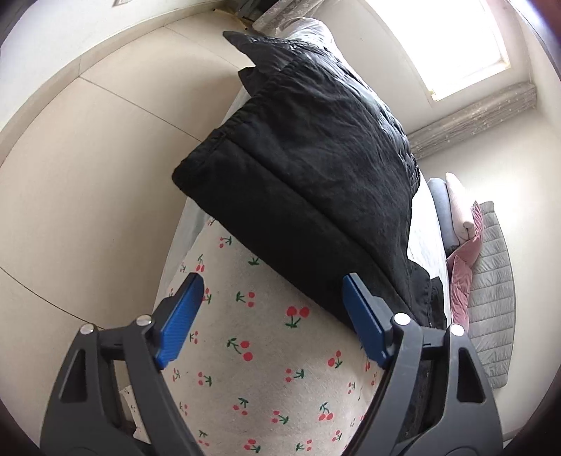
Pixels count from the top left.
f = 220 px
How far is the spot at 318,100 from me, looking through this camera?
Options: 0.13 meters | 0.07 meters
0.13 meters
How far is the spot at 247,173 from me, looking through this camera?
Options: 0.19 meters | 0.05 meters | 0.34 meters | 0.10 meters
0.10 meters
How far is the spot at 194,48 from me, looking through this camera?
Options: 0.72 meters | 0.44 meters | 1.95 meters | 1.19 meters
0.72 meters
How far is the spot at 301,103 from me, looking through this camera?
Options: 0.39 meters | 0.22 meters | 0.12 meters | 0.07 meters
0.12 meters
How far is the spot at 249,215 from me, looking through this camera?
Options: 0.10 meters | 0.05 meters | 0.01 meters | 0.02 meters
0.10 meters
